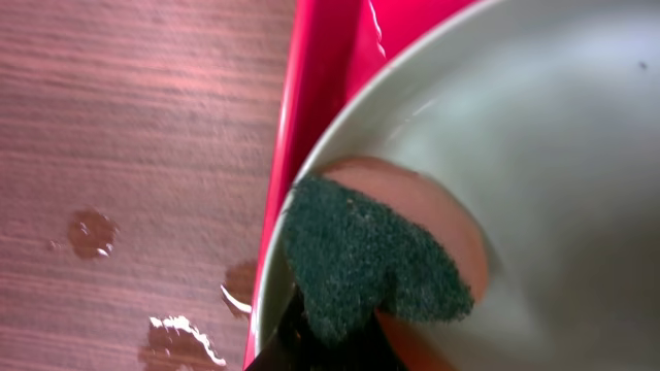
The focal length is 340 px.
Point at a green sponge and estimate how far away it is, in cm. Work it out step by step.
Pixel: (369, 263)
Edge pixels: (291, 267), (431, 237)
Size in the image = sqrt((431 - 291)^2 + (267 - 237)^2) = 143 px
True size ≈ 3.2 cm
Depth = focal length * true size / size in the image = 340 * 3.2 / 143 = 7.6 cm
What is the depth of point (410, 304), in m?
0.08
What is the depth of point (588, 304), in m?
0.09
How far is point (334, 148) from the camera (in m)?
0.08
